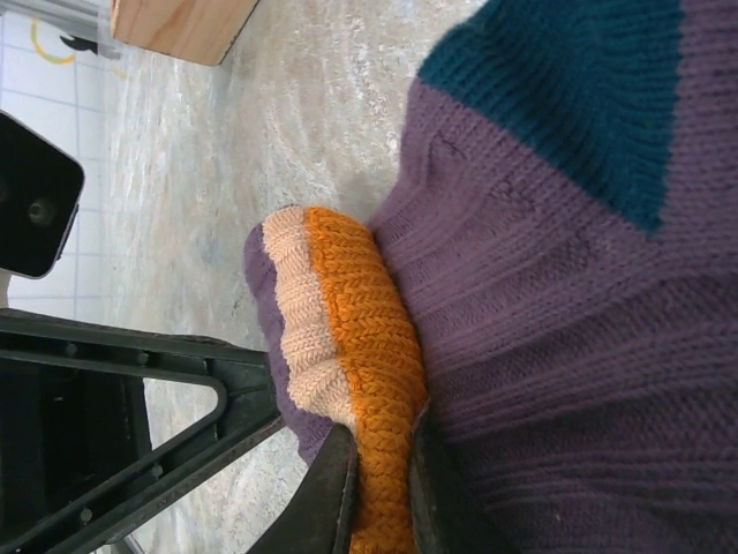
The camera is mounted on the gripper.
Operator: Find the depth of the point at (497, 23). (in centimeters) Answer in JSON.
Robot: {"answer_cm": 7.5}
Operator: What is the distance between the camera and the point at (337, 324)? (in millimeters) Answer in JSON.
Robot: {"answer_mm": 93}
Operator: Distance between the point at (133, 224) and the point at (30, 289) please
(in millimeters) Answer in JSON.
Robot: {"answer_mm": 322}
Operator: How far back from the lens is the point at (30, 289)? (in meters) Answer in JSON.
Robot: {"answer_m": 0.622}
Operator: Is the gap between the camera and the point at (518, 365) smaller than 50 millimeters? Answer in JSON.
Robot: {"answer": false}
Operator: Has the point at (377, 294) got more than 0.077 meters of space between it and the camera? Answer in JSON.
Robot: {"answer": true}
